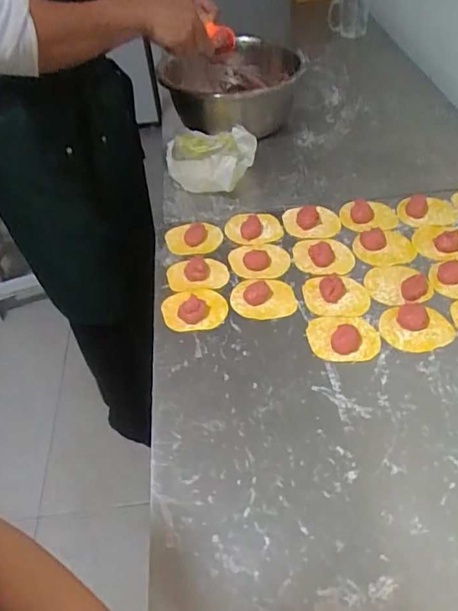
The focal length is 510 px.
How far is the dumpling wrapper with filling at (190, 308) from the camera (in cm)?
67.8
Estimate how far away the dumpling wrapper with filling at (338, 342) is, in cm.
63.3
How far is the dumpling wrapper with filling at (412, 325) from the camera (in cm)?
63.7
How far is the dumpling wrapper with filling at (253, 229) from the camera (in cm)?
79.6
